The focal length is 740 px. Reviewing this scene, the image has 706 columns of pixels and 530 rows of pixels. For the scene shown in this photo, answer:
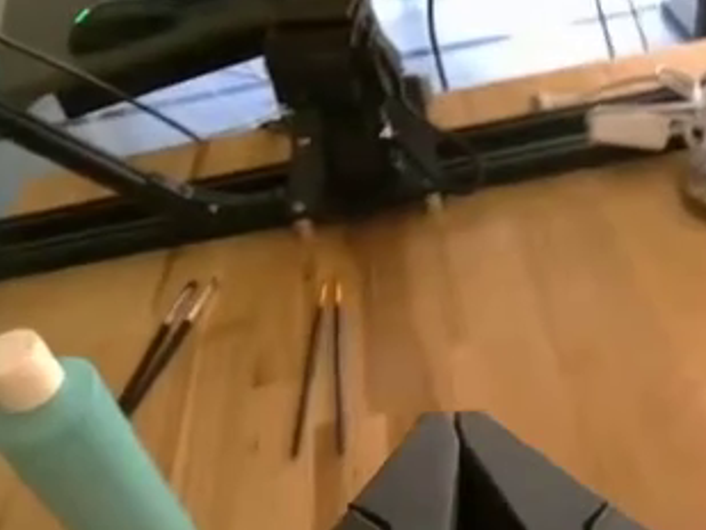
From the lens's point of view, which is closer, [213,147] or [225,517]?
[225,517]

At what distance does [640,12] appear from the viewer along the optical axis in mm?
2834

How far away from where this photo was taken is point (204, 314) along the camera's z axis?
559mm

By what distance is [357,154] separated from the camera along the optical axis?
59.1 cm

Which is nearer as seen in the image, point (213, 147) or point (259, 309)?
point (259, 309)

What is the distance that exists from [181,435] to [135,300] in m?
0.16

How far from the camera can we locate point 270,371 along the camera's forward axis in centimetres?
49.4

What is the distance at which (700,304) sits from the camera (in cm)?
45.4

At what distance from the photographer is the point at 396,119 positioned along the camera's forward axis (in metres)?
0.60

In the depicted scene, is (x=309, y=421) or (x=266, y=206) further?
(x=266, y=206)

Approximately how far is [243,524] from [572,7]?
9.841ft

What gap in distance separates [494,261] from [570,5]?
2.81 m

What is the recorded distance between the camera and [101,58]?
2.734 ft

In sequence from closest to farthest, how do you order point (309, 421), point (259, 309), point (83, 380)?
point (83, 380) < point (309, 421) < point (259, 309)

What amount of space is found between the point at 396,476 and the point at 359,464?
35.0 centimetres

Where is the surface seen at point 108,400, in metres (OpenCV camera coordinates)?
(-0.107, 0.060, 0.327)

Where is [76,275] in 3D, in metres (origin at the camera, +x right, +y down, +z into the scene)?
(-0.232, 0.009, 0.636)

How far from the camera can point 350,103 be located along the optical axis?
0.56 metres

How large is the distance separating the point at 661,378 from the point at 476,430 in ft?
1.20

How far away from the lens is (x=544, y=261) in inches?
20.50

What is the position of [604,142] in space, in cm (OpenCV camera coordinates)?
(19.9, -9.6, 58.1)

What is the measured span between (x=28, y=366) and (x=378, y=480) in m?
0.26

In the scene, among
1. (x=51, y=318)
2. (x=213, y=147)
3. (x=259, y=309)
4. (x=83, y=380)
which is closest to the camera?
(x=83, y=380)
